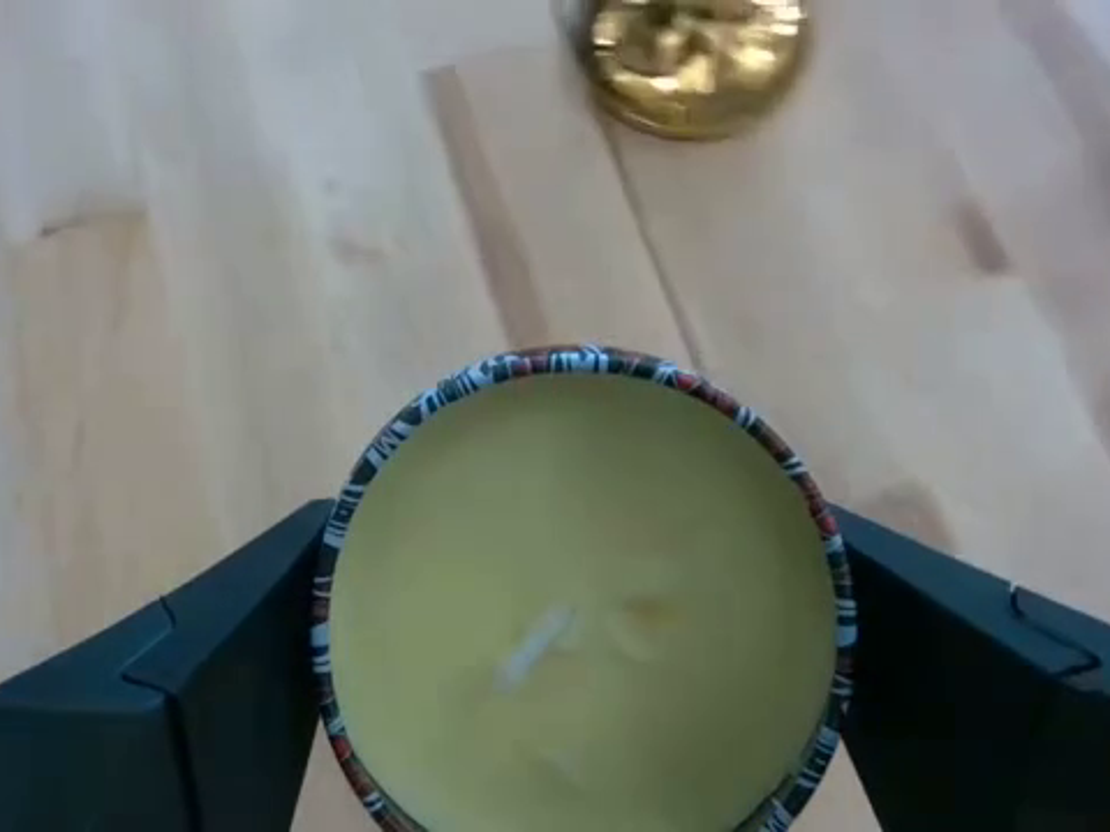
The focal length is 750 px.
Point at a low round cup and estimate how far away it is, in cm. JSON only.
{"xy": [579, 590], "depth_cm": 8.8}
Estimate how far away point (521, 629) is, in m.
0.089
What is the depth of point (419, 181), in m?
0.213
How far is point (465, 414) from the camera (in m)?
0.084
